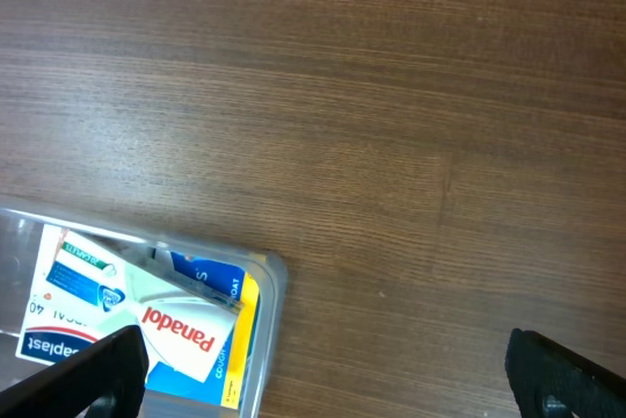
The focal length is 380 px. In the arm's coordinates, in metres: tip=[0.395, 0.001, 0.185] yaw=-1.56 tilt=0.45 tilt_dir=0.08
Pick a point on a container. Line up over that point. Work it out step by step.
Container: at (8, 218)
Going straight down, the gripper lands at: (345, 258)
Offset right in the picture ≈ -0.281 m
Offset up in the picture ≈ 0.028 m
Picture right, in the arm's axes = (cos(yaw), sin(yaw)) = (cos(-1.56), sin(-1.56)) = (0.011, -1.000)
Picture up, in the arm's axes = (-sin(yaw), cos(yaw)) = (1.000, 0.011)
Move = offset right × picture right + offset up × picture up = -0.281 × (0.011, -1.000) + 0.028 × (1.000, 0.011) = (0.025, 0.281) m
Goal = tip + move = (0.395, 0.001) + (0.025, 0.281) = (0.420, 0.282) m
Length of the move = √(0.025² + 0.281²) = 0.282 m
Already lined up (within 0.02 m)? 0.282 ≥ 0.02, so no
